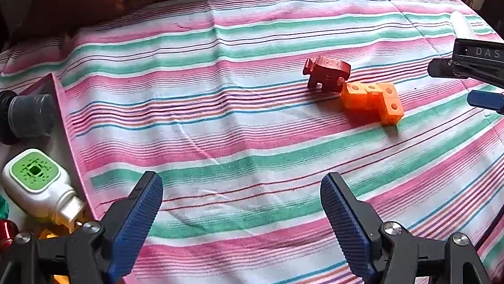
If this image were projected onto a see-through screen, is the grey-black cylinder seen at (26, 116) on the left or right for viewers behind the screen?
right

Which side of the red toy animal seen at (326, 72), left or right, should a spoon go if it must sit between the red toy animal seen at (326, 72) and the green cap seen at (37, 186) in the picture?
left

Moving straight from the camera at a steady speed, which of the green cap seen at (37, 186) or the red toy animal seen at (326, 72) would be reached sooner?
the green cap

